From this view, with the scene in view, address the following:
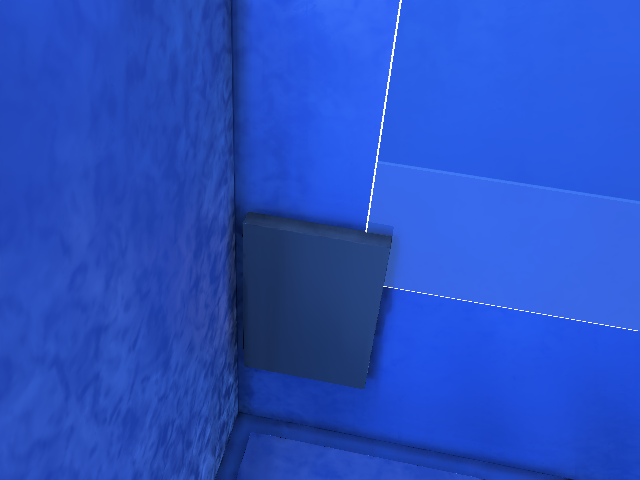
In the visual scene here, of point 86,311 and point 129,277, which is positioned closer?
point 86,311

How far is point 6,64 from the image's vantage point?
33.6 cm

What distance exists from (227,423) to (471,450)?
469mm

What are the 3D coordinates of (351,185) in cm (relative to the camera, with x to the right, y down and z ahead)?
(4.4, -7.7, 83.8)

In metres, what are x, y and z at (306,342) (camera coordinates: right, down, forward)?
(-0.023, 0.172, 1.003)

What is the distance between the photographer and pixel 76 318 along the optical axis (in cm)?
46.7

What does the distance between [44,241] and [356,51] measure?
45.6 cm

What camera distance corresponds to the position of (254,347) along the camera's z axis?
103.4 cm

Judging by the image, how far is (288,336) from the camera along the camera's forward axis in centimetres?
100.2

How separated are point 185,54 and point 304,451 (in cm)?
79.3

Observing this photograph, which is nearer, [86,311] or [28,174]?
[28,174]

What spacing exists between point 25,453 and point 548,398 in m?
0.855

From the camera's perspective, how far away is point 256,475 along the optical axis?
3.537ft

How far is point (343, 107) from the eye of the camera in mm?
770

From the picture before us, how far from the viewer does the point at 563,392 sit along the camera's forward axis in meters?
1.006

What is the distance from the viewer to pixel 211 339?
89.3cm

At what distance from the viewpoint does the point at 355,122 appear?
779mm

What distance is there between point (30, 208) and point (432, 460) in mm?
976

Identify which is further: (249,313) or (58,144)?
(249,313)

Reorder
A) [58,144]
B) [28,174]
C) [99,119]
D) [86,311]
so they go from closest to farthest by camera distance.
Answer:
[28,174], [58,144], [99,119], [86,311]

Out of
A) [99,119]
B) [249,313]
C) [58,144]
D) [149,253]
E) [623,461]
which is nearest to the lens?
[58,144]

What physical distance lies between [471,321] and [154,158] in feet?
1.935

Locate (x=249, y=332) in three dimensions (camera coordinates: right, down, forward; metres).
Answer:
(-0.120, 0.157, 1.013)
